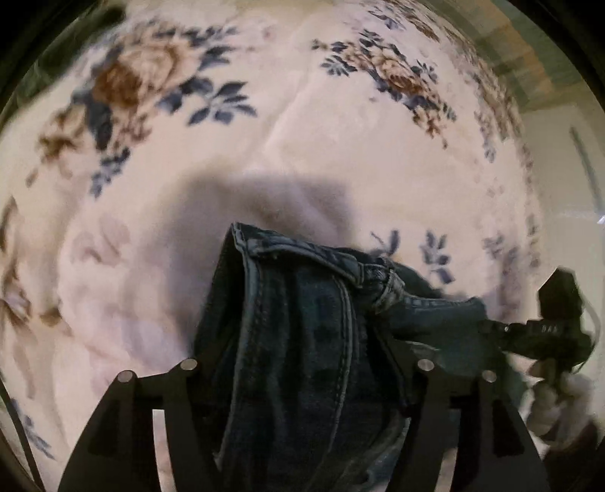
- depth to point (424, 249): 7.8 inches
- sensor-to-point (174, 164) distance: 4.6 inches
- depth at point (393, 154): 7.6 inches
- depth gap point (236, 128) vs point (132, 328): 1.4 inches
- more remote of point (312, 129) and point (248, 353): Point (312, 129)
